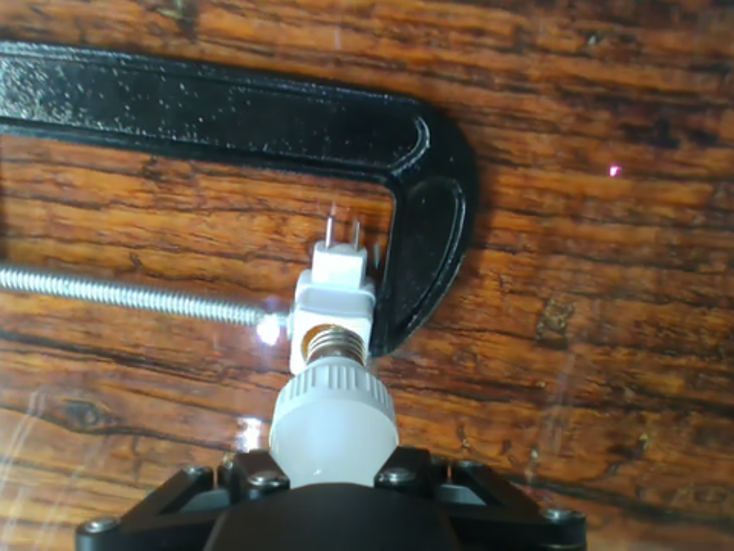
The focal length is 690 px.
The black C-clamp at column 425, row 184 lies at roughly 34 centimetres from the camera.
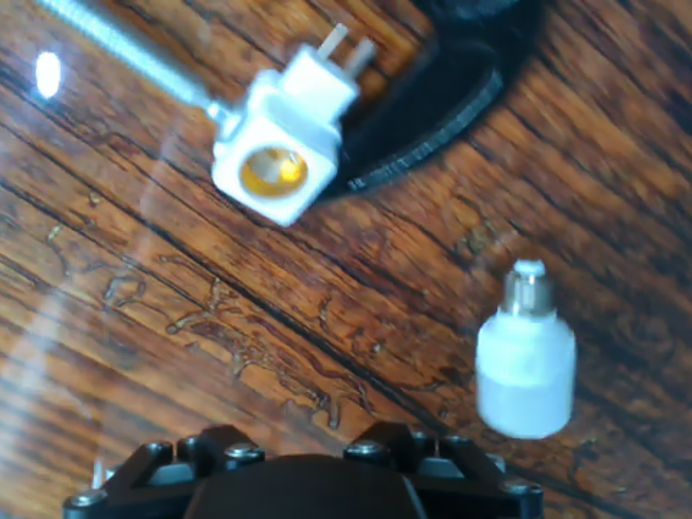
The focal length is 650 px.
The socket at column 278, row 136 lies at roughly 25 centimetres from the camera.
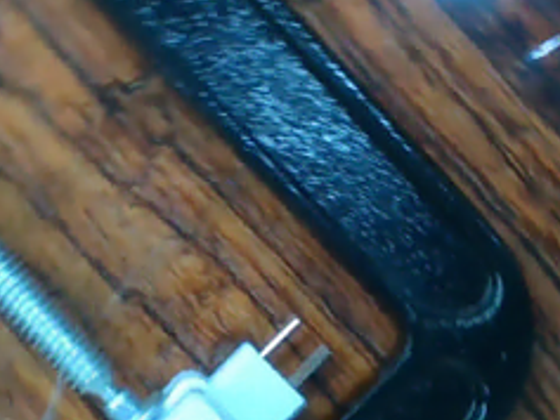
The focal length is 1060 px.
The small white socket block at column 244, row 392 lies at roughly 34 centimetres from the camera.
